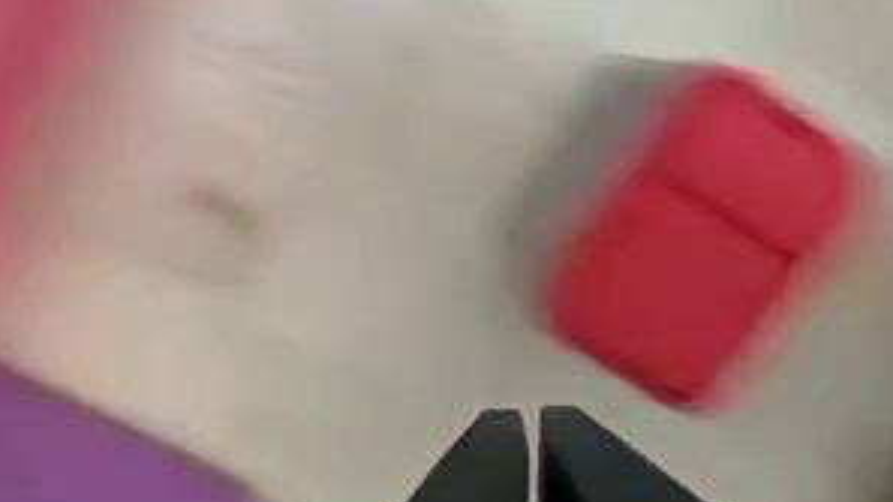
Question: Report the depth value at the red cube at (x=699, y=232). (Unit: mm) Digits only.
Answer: 192

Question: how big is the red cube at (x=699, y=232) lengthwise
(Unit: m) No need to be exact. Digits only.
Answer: 0.06

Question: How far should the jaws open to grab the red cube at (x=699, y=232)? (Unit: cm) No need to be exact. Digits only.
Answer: 4

